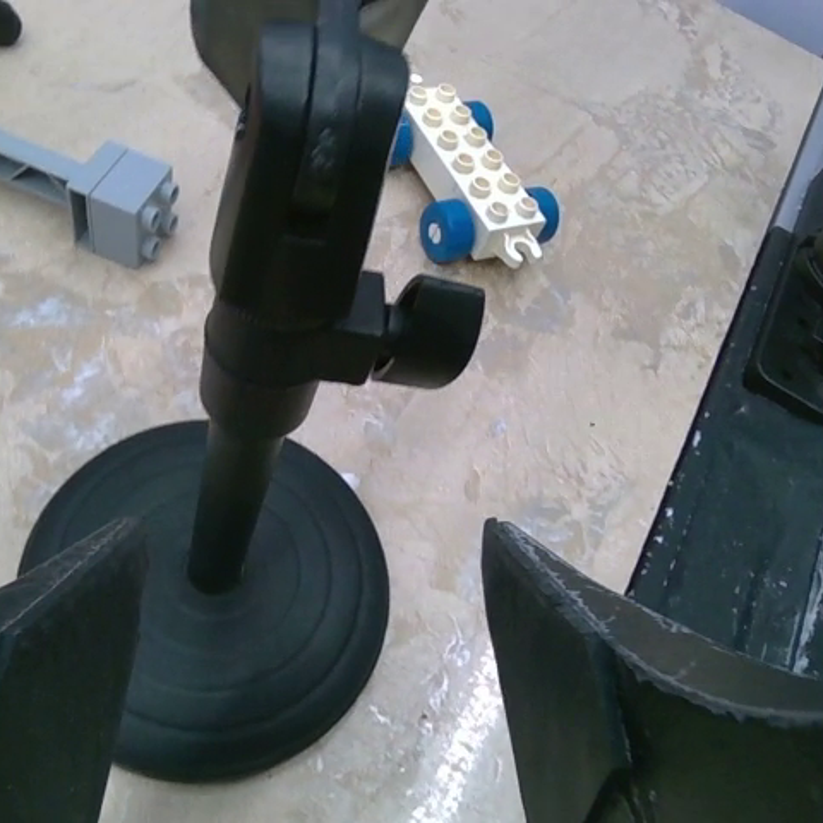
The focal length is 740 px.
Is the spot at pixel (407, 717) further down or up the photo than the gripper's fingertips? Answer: Down.
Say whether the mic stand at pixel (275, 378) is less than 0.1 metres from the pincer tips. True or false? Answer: True.
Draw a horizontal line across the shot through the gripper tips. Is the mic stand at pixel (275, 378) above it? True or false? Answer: True.
